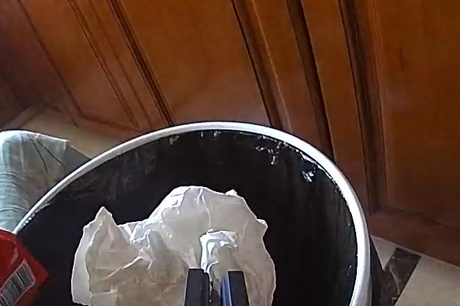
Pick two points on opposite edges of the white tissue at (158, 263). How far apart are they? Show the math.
Physical size ≈ 6.7 cm
Edge pixels: (76, 252), (274, 280)
Size in the image = √((274 − 76)² + (280 − 252)²) = 200 px
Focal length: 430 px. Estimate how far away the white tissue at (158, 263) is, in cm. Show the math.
Depth = focal length × physical size ÷ size in the image = 430 × 6.7 ÷ 200 = 14.4 cm
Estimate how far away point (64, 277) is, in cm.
25.0
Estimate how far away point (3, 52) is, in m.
1.34
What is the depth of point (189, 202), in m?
0.14
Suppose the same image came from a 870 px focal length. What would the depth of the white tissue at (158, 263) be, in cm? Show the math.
Depth = focal length × physical size ÷ size in the image = 870 × 6.7 ÷ 200 = 29.1 cm
